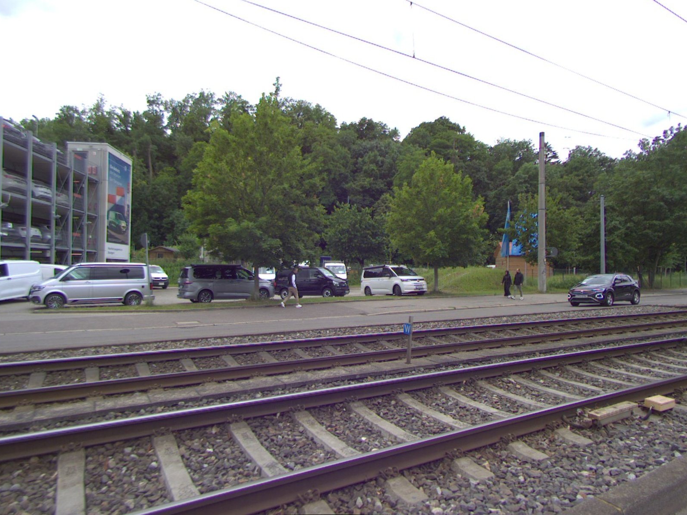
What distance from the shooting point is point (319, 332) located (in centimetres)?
882

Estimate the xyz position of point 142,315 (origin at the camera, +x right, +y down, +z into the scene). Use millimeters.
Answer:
(-6860, 1904, 14226)

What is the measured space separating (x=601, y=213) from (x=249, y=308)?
34.3 metres

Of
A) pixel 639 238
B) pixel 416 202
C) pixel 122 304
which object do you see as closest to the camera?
pixel 122 304

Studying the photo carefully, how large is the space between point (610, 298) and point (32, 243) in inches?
1279

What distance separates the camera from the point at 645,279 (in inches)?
1648

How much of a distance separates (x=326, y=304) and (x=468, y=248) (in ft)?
34.9

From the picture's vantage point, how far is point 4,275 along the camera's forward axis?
19.0 metres

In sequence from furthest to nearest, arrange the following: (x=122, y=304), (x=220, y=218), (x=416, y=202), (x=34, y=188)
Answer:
(x=34, y=188) > (x=416, y=202) > (x=220, y=218) > (x=122, y=304)

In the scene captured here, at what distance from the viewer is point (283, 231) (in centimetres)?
1900

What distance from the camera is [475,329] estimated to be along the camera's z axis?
10442 millimetres

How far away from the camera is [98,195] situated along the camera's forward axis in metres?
33.8

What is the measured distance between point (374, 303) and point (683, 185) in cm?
3369

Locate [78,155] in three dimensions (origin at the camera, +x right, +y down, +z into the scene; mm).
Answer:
(-19711, -7313, 30986)

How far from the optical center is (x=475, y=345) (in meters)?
8.17

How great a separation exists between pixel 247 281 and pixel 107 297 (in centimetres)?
666

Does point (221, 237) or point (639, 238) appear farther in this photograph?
point (639, 238)

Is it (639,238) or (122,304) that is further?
(639,238)

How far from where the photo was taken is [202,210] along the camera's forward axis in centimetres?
1842

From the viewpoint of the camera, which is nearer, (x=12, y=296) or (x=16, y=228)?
(x=12, y=296)

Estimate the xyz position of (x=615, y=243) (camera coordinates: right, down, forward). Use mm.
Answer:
(23470, -1171, 37053)

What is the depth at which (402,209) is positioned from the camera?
25.6m

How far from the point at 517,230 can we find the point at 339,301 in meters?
23.2
